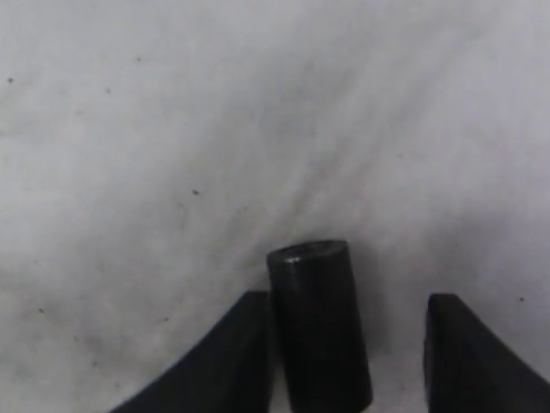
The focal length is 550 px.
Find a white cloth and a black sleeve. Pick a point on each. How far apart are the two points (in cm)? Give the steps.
White cloth: at (317, 67), depth ≈ 12.6 cm
Black sleeve: at (318, 326), depth ≈ 11.2 cm
Gap in the image plane ≈ 5.6 cm
Depth gap = 12.6 - 11.2 = 1.4 cm
Distance = sqrt(gap in the image plane^2 + depth gap^2) = sqrt(5.6^2 + 1.4^2) = 5.8 cm
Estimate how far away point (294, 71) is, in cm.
12.6
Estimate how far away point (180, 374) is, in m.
0.08
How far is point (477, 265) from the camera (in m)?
0.13
